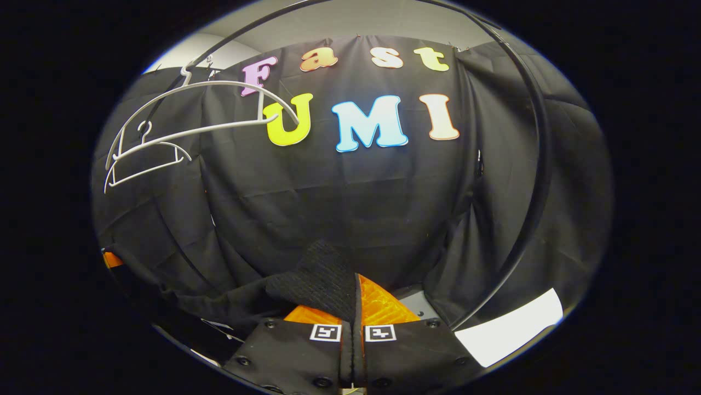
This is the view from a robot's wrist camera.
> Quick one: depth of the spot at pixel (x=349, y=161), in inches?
32.3 in.
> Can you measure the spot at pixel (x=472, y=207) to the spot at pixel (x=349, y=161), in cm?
71.6 cm.
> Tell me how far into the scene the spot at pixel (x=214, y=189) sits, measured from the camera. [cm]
83.1 cm.
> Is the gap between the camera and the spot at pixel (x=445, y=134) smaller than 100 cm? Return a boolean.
True
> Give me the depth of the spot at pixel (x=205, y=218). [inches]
31.9 in.
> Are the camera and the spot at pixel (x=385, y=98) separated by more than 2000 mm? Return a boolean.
False
